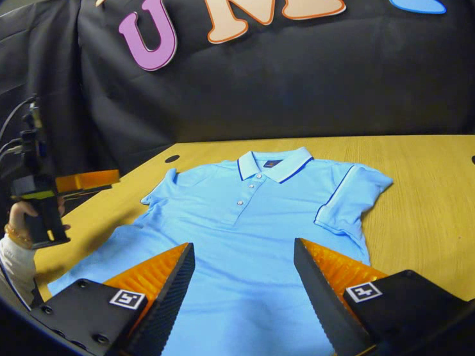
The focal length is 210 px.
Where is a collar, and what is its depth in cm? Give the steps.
Pixel: (294, 158)
Edge pixels: (239, 169), (306, 163)
Size in pixels = √((306 - 239)² + (169 - 163)²) = 67 px
True size ≈ 15.0 cm
Distance = focal length · true size / size in pixels = 210 · 15.0 / 67 = 47.0 cm
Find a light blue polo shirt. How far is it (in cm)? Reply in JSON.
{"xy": [237, 206], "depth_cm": 34.7}
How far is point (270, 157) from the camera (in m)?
0.493
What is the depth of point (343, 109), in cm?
45.9
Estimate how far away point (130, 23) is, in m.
0.464
